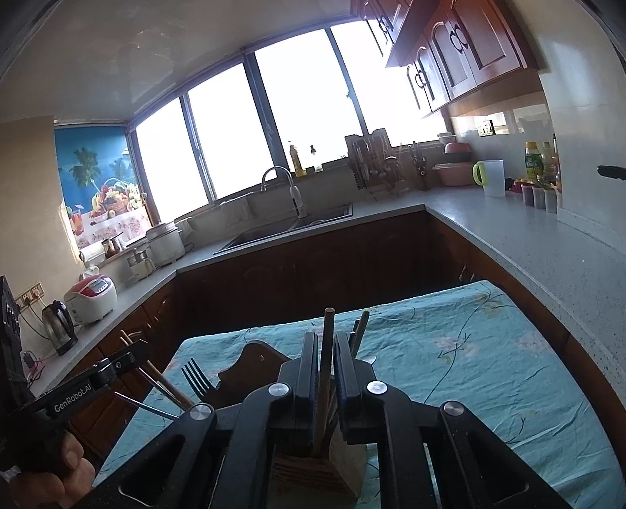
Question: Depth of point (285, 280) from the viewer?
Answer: 130.5 centimetres.

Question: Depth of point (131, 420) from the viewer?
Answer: 33.8 centimetres.

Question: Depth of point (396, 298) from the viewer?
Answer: 124.6 centimetres.

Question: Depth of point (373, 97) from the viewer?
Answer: 156.6 centimetres.

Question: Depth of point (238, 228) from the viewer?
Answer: 181.7 centimetres.

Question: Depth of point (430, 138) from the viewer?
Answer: 156.3 centimetres.

